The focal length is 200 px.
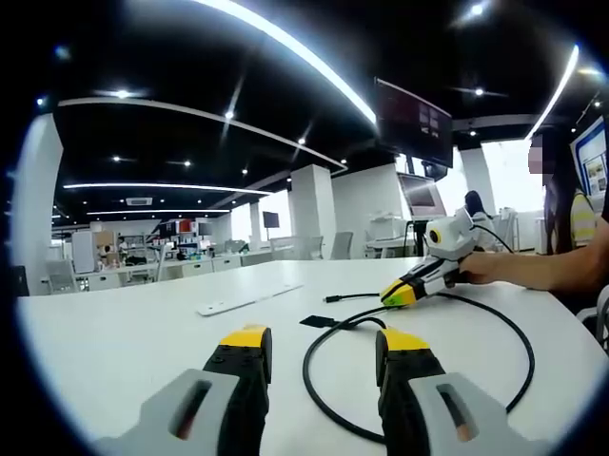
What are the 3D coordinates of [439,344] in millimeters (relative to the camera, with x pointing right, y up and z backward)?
(128, -119, -167)

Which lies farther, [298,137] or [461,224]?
[298,137]

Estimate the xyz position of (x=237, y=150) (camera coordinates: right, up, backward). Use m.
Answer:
(-1.698, 1.703, -3.557)

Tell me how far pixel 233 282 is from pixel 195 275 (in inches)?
64.24

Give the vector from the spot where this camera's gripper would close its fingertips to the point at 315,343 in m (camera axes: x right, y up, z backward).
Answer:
(-0.005, -0.078, -0.089)

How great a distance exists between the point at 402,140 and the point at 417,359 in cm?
92.1

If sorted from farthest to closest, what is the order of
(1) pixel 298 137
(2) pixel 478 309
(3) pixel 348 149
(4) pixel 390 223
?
1. (3) pixel 348 149
2. (1) pixel 298 137
3. (4) pixel 390 223
4. (2) pixel 478 309

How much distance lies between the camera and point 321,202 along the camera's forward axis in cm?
434.9

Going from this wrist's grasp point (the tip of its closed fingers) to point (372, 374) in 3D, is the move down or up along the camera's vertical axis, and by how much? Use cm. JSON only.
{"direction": "down", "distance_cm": 7.7}

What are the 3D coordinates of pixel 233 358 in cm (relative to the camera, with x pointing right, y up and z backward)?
(-3.5, -4.9, -6.3)

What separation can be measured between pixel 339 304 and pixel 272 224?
12.609 ft

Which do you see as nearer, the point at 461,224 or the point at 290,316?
the point at 461,224

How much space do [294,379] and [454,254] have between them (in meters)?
0.272

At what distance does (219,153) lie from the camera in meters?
3.474

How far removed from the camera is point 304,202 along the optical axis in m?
4.481

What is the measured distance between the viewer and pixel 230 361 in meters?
0.061

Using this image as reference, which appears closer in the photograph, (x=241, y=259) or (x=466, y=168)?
(x=241, y=259)

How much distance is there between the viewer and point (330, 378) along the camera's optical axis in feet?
0.490

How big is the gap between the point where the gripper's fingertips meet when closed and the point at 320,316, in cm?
20.1

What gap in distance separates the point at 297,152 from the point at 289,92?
186.5 cm

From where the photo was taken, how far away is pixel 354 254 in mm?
4961

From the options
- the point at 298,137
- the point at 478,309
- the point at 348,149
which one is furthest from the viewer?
the point at 348,149

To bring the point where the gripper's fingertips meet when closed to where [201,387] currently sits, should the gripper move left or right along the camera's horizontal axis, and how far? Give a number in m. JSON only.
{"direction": "left", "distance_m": 0.036}

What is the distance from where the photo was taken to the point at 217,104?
2.111 meters

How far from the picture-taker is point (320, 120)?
9.806ft

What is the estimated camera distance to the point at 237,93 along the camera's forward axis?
6.630 feet

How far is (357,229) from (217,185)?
3.938m
